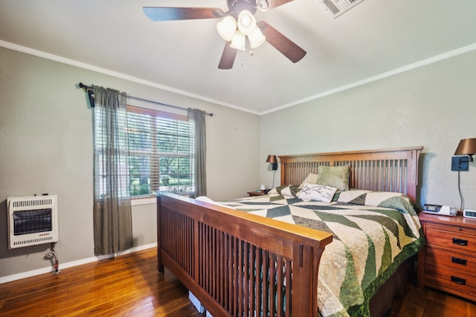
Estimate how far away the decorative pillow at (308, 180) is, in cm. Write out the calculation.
Opposite edges: (313, 173), (300, 189)
True span ≈ 32.8 cm
Apparent span = √((313 - 300)² + (189 - 173)²) = 21 px
Focal length ≈ 190 px
Distance = focal length × true span / apparent span = 190 × 32.8 / 21 = 296.8 cm
